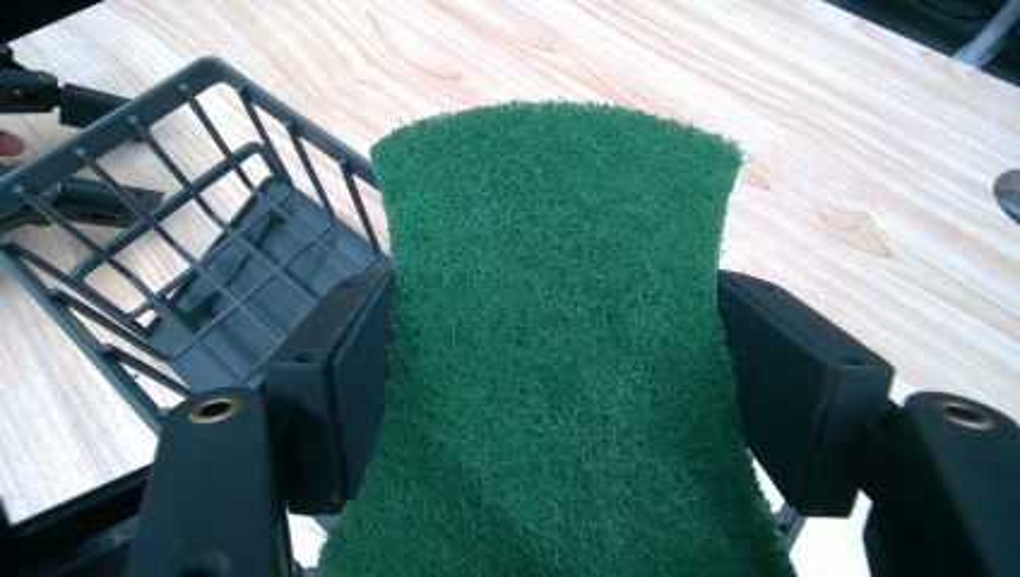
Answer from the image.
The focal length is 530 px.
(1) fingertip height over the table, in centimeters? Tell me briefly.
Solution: The drop is 12.4 cm.
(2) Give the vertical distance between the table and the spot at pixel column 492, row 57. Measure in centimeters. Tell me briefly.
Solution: Its height is 0.0 cm.
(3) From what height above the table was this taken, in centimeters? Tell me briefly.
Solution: The camera is at 22.6 cm.
